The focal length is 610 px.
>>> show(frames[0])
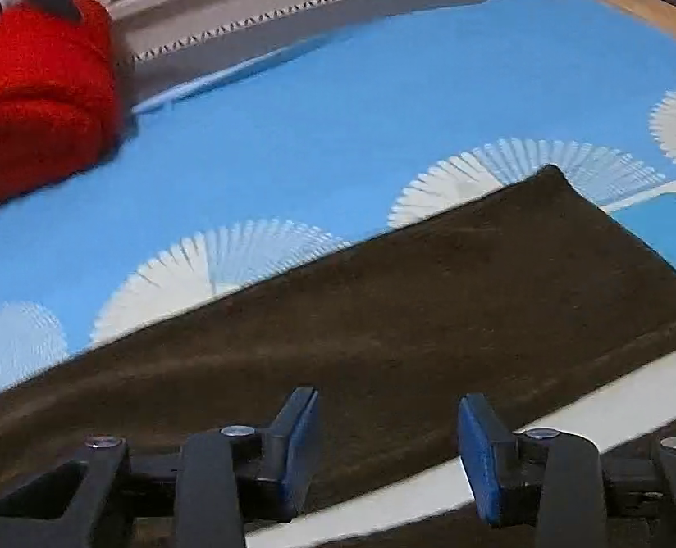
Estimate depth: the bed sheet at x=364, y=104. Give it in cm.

79.5

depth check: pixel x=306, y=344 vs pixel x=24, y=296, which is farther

pixel x=24, y=296

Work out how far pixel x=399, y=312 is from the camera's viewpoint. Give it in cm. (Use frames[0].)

47.7

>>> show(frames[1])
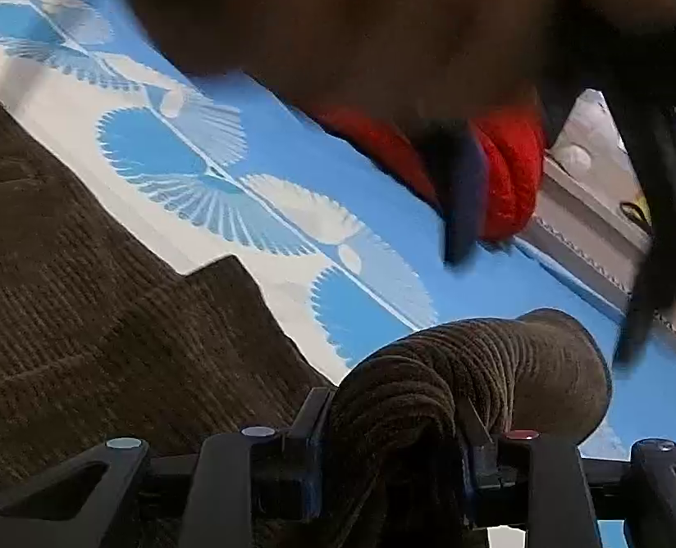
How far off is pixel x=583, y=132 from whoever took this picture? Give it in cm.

141.3

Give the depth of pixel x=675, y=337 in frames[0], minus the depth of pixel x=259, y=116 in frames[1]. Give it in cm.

-61.7

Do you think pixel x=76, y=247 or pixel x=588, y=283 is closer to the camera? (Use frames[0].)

pixel x=588, y=283

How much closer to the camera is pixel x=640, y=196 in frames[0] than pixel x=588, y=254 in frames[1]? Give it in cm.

87.6

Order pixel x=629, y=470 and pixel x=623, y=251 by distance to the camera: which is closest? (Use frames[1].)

pixel x=629, y=470

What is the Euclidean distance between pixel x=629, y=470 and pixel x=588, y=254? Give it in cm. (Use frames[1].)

141.7

